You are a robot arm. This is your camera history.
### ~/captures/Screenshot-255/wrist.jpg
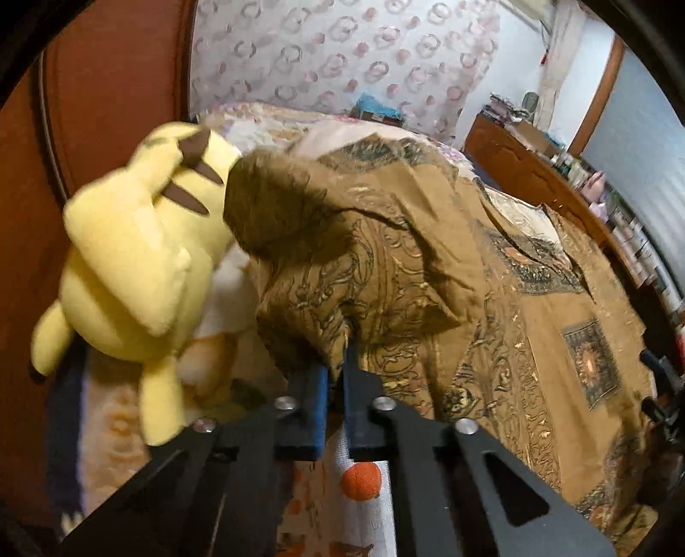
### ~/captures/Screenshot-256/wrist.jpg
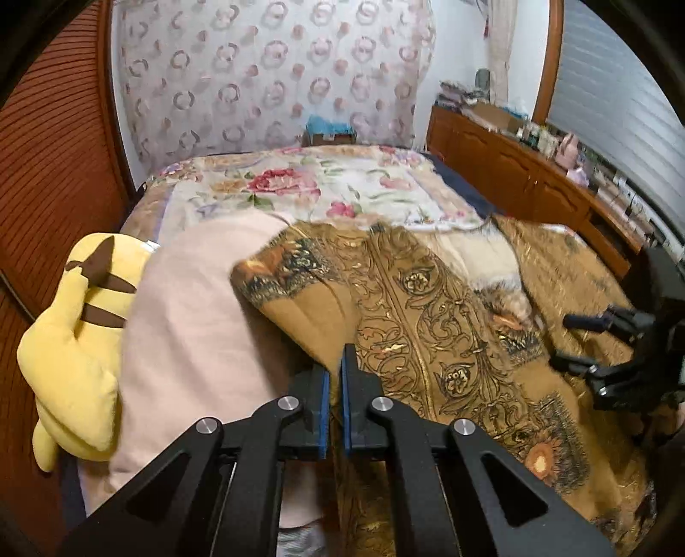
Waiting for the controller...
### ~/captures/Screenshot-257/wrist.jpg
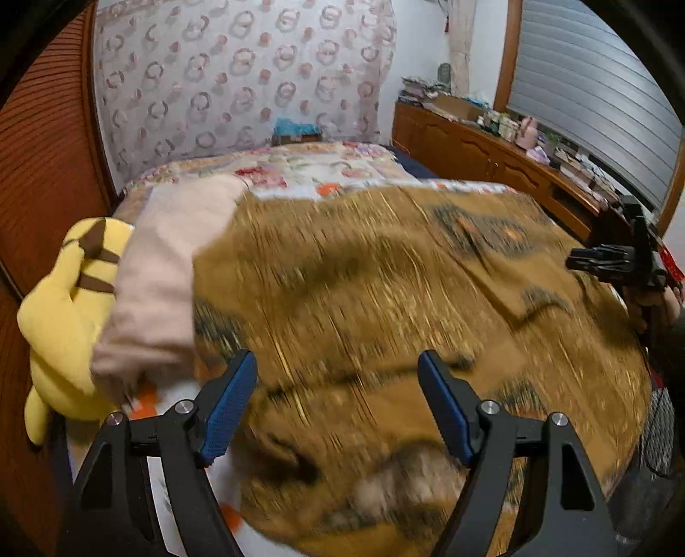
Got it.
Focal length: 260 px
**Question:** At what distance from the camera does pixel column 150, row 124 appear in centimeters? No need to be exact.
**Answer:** roughly 124 cm

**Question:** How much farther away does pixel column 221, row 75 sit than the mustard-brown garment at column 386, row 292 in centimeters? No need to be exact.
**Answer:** roughly 103 cm

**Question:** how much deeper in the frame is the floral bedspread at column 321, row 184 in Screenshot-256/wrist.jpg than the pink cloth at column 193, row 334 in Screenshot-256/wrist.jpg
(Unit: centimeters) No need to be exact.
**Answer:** roughly 77 cm

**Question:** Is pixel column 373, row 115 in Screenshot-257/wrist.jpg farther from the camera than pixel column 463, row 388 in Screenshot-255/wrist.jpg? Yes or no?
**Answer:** yes

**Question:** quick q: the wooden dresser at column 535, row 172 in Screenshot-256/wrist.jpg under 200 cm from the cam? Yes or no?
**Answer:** yes

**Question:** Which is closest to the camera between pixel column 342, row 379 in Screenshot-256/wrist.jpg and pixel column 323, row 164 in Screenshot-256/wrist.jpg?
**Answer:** pixel column 342, row 379 in Screenshot-256/wrist.jpg

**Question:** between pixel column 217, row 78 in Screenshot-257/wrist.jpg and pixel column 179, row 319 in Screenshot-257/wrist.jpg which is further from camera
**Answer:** pixel column 217, row 78 in Screenshot-257/wrist.jpg

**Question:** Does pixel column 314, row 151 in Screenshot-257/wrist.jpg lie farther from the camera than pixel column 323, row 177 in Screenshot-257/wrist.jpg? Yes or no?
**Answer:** yes

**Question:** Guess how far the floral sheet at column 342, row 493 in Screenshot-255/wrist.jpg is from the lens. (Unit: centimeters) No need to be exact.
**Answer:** roughly 9 cm

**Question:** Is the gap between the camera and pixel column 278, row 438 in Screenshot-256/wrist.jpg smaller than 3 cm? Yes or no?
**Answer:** no

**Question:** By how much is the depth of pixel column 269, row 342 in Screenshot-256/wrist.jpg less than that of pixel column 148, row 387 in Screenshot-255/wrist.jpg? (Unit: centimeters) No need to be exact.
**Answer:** 11 cm

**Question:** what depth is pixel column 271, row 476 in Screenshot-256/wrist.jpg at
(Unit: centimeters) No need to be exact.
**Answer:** roughly 5 cm

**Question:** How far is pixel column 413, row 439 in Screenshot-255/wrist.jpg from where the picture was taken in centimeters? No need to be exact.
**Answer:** roughly 6 cm

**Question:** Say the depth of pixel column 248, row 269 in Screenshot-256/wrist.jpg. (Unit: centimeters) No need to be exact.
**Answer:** roughly 15 cm

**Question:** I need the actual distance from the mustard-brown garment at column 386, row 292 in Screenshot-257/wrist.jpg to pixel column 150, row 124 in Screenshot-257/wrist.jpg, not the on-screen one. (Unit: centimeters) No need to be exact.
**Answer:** roughly 204 cm

